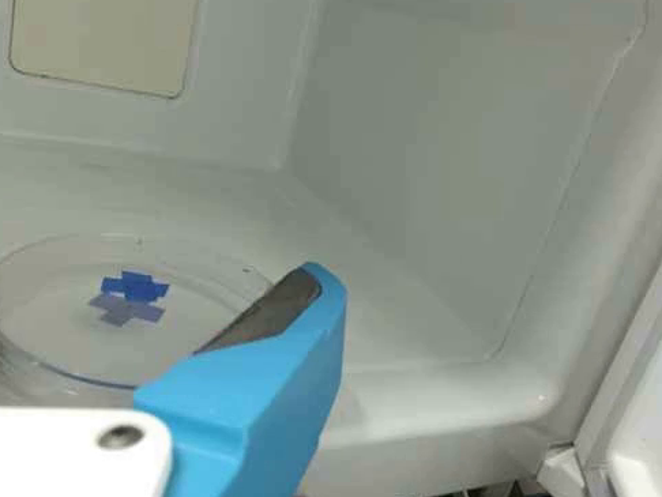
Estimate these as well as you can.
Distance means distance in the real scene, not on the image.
distance from pixel (462, 108) to pixel (335, 79) is roughly 12cm
Pixel (172, 25) is at a depth of 37cm.
The camera depth at pixel (485, 315) is 26cm.
From pixel (172, 25) to pixel (154, 174) it is 10cm.
Straight-line distance, pixel (135, 176) to pixel (485, 315): 22cm.
Measured from the camera, pixel (335, 79) is 38cm away.
Of pixel (462, 108) and pixel (338, 41), nearest the camera position is pixel (462, 108).
